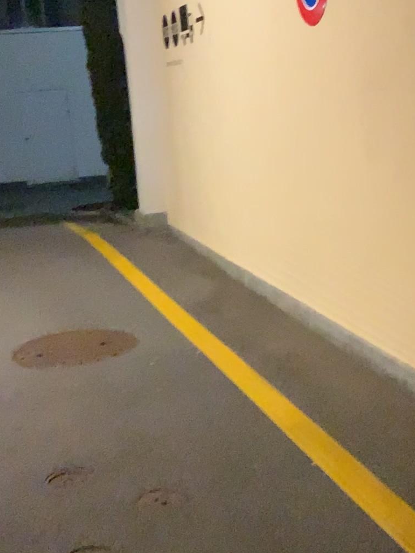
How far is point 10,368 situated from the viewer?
4.94m

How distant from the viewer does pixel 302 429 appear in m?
3.77

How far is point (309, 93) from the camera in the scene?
4.95 metres

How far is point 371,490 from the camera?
10.4ft

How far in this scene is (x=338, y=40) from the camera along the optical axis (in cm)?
445

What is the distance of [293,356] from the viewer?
4.74m

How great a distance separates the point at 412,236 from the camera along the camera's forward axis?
3962mm

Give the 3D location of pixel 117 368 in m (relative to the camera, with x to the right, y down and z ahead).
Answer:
(-0.49, 0.50, 4.77)

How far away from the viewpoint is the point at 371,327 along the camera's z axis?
15.0 feet

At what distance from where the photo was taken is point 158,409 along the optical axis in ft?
13.6
